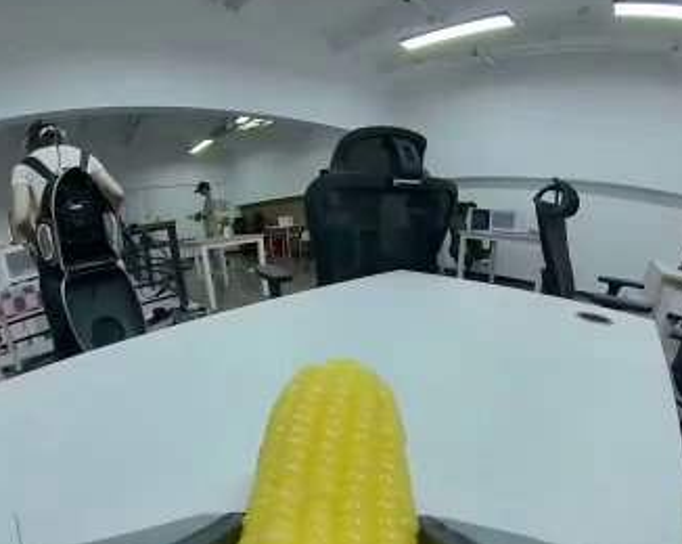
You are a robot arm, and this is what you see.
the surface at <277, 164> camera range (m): 6.221
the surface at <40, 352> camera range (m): 2.158
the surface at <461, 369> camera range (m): 0.305
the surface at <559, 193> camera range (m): 1.411
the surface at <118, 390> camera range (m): 0.279
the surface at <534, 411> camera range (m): 0.224
